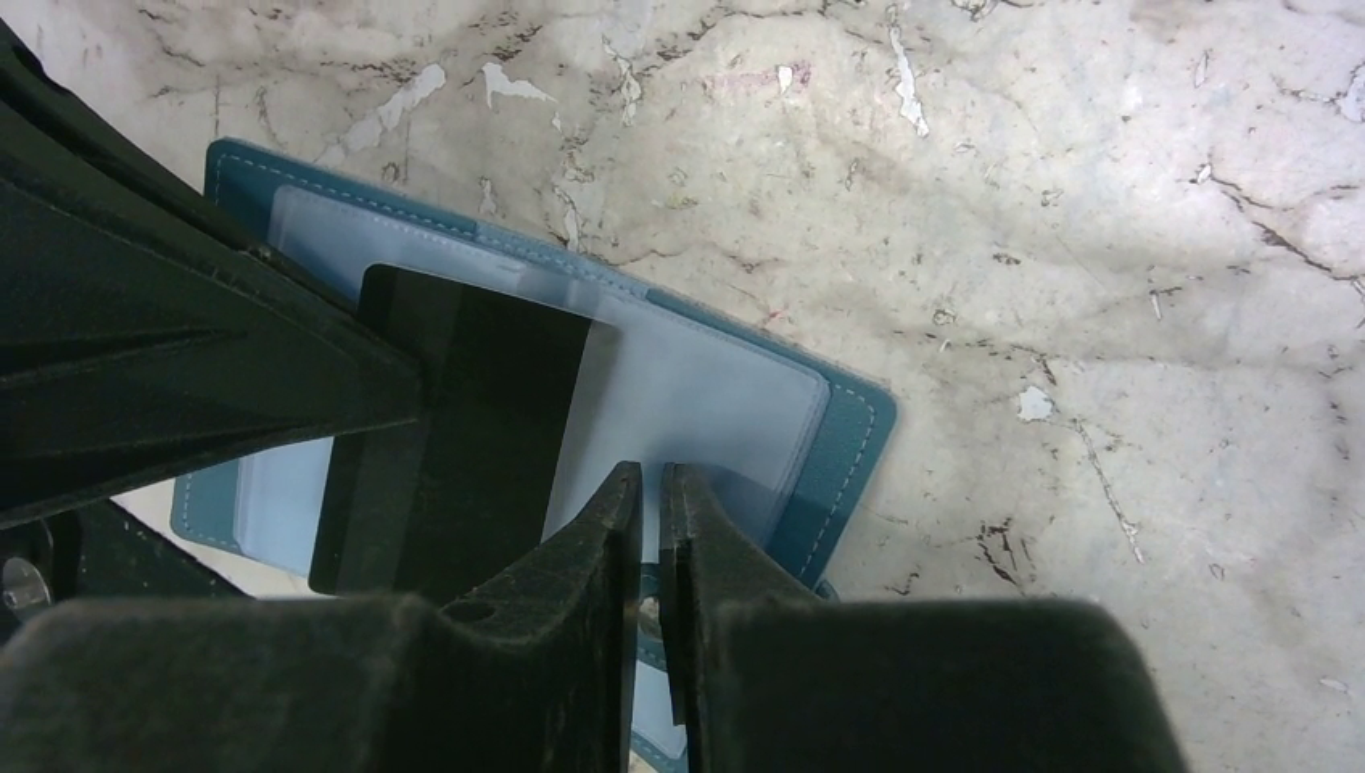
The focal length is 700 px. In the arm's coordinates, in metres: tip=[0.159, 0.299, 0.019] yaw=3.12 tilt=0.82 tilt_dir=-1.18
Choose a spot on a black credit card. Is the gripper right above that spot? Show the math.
Black credit card: pixel (459, 427)
Where the gripper would land: (673, 467)
Gap right in the picture ≈ -0.043 m
Gap up in the picture ≈ 0.010 m
Picture right, in the arm's axes = (cos(yaw), sin(yaw)) = (cos(3.12), sin(3.12)) = (-1.000, 0.022)
Picture up, in the arm's axes = (-sin(yaw), cos(yaw)) = (-0.022, -1.000)
Move = gap right · picture right + gap up · picture up = -0.043 · (-1.000, 0.022) + 0.010 · (-0.022, -1.000) = (0.043, -0.011) m
Target = tip + move = (0.159, 0.299) + (0.043, -0.011) = (0.202, 0.288) m
Length of the move = √(0.043² + (-0.011)²) = 0.044 m
Lined up (within 0.02 m)? 0.044 ≥ 0.02, so no
